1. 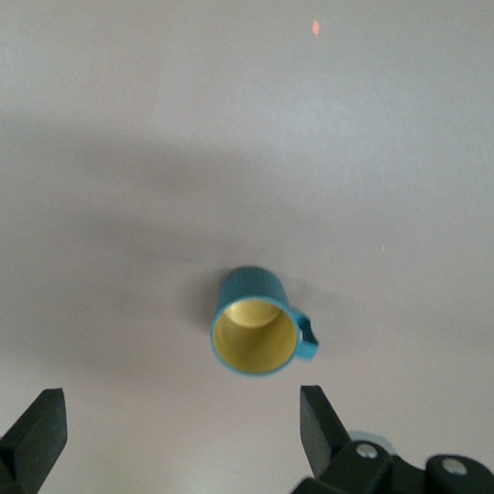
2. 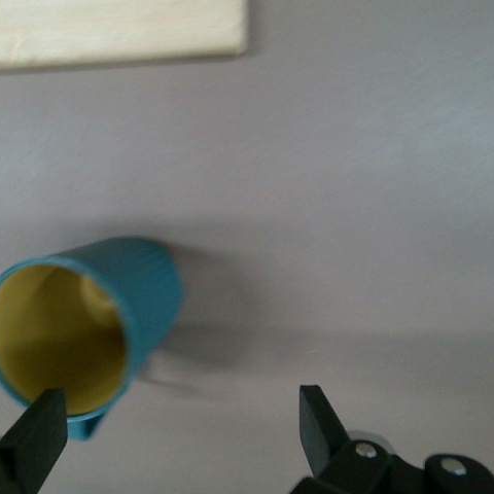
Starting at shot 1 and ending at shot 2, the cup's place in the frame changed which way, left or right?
left
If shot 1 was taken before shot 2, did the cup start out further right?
yes
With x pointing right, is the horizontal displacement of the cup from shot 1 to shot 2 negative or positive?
negative
